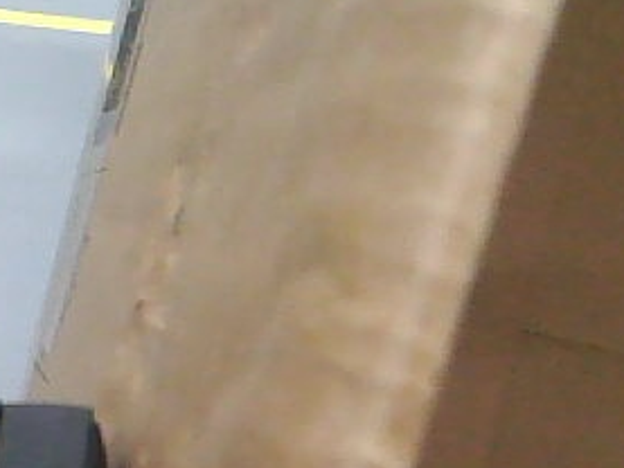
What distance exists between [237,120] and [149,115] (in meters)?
0.060

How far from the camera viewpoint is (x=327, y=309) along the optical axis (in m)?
0.073

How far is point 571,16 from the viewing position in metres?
0.356

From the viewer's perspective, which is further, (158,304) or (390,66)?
(158,304)

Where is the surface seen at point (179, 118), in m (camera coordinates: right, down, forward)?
(-0.016, -0.015, 0.138)

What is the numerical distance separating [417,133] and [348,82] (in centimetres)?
1.1

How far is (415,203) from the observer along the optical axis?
0.228 feet

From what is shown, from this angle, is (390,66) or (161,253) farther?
(161,253)

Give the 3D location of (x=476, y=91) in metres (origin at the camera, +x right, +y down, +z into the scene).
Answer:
(0.010, -0.009, 0.069)

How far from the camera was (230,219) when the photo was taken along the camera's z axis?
0.100 m

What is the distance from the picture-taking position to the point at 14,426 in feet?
0.358

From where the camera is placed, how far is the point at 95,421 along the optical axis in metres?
0.115

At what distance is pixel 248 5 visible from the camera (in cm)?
11.6

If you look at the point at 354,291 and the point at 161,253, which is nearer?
the point at 354,291

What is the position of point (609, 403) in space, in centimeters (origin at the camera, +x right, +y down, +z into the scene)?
(9.2, 5.4, 36.7)

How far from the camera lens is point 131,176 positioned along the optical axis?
0.552 feet

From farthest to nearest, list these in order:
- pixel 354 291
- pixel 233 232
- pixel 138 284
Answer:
pixel 138 284, pixel 233 232, pixel 354 291

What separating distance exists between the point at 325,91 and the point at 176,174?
0.162 feet

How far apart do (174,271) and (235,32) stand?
0.026 metres

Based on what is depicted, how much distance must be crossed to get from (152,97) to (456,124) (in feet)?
0.357

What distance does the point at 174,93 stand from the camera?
147mm

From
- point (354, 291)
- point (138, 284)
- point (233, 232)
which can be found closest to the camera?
point (354, 291)
